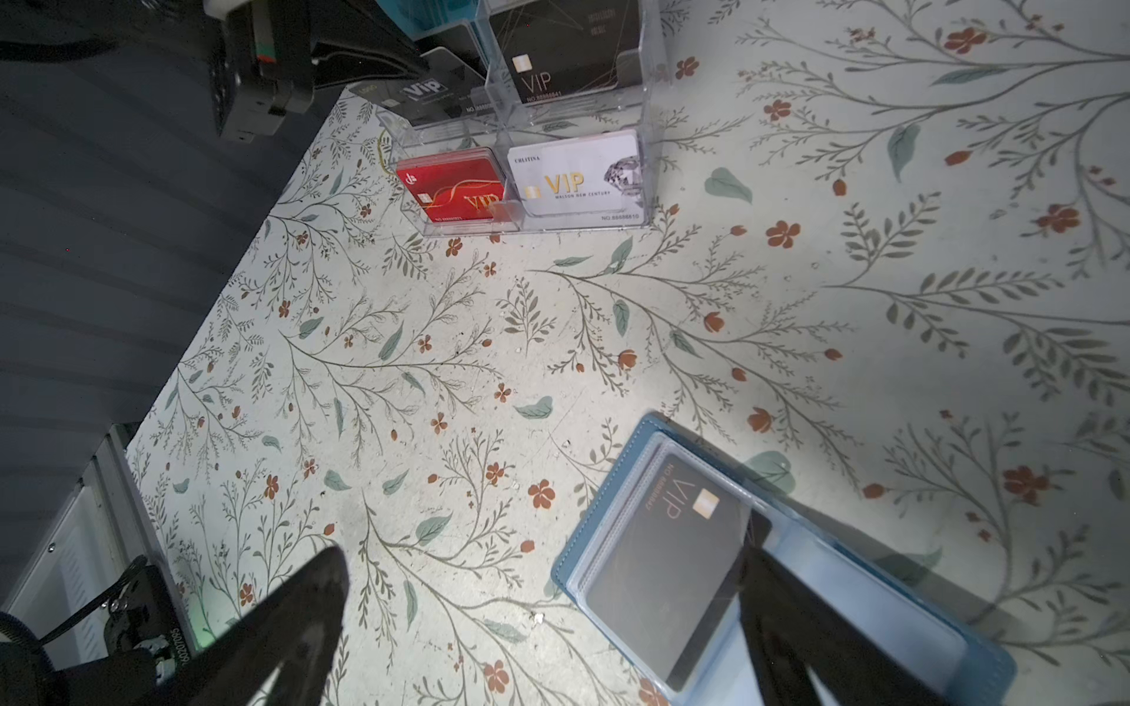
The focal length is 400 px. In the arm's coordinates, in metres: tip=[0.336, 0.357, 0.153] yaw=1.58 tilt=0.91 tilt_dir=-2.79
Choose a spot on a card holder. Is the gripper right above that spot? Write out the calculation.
Card holder: at (614, 489)
Where the gripper would land: (640, 535)
Gap right in the picture ~ -0.014 m
Gap up in the picture ~ 0.021 m
Picture right, in the arm's axes = (cos(yaw), sin(yaw)) = (cos(1.58), sin(1.58)) = (-0.009, 1.000)
Picture up, in the arm's axes = (-sin(yaw), cos(yaw)) = (-1.000, -0.009)
Move = gap right * picture right + gap up * picture up = -0.014 * (-0.009, 1.000) + 0.021 * (-1.000, -0.009) = (-0.021, -0.014) m
Goal = tip + move = (0.336, 0.357) + (-0.021, -0.014) = (0.315, 0.343) m
Distance to move = sqrt((-0.021)**2 + (-0.014)**2) = 0.025 m
Lined up (within 0.02 m)? 0.025 >= 0.02, so no
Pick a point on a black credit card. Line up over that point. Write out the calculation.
Black credit card: at (667, 568)
Where the gripper would land: (640, 535)
Gap right in the picture ~ 0.011 m
Gap up in the picture ~ -0.014 m
Picture right, in the arm's axes = (cos(yaw), sin(yaw)) = (cos(1.58), sin(1.58)) = (-0.009, 1.000)
Picture up, in the arm's axes = (-sin(yaw), cos(yaw)) = (-1.000, -0.009)
Move = gap right * picture right + gap up * picture up = 0.011 * (-0.009, 1.000) + (-0.014) * (-1.000, -0.009) = (0.014, 0.011) m
Goal = tip + move = (0.336, 0.357) + (0.014, 0.011) = (0.350, 0.368) m
Distance to move = sqrt(0.014**2 + 0.011**2) = 0.018 m
Lined up before moving (within 0.02 m)? 0.018 < 0.02, so yes
